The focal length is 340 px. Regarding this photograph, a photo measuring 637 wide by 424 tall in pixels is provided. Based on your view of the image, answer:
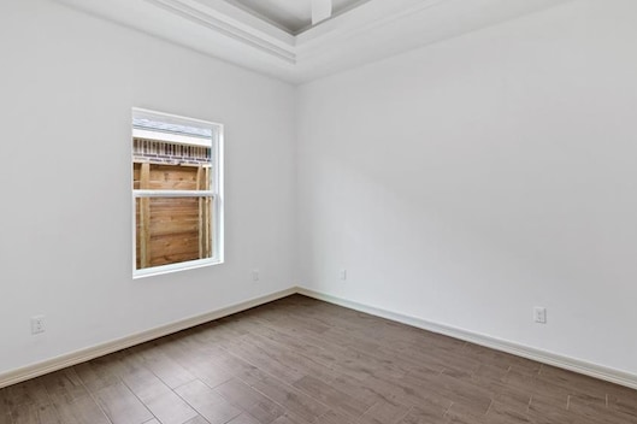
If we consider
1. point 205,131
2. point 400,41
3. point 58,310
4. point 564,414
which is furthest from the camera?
point 205,131

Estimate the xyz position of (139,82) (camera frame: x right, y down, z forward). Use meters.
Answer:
(-1.56, -1.13, 2.92)

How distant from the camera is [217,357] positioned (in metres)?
2.75

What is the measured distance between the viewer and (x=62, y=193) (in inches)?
101

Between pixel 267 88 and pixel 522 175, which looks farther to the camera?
pixel 267 88

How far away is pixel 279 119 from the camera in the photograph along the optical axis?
164 inches

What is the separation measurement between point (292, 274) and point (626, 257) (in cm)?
328

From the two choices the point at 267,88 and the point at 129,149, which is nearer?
the point at 129,149

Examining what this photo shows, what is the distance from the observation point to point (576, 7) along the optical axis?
233cm

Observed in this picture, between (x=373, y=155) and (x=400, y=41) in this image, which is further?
(x=373, y=155)

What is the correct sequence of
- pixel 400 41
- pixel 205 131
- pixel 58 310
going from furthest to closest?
pixel 205 131 > pixel 400 41 > pixel 58 310

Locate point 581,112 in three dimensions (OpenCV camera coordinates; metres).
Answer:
(1.89, -0.72, 2.35)

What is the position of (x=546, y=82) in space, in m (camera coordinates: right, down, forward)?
(1.74, -0.99, 2.48)

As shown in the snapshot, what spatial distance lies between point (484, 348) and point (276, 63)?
11.1 ft

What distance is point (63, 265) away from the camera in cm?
258

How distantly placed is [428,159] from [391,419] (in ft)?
7.10

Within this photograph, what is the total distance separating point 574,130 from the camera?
2.38 m

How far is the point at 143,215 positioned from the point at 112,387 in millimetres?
1453

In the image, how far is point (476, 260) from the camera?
2.89 m

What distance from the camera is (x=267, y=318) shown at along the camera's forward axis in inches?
141

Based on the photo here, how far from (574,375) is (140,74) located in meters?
4.15

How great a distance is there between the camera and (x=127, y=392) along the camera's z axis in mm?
2272

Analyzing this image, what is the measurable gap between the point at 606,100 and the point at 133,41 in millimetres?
3692
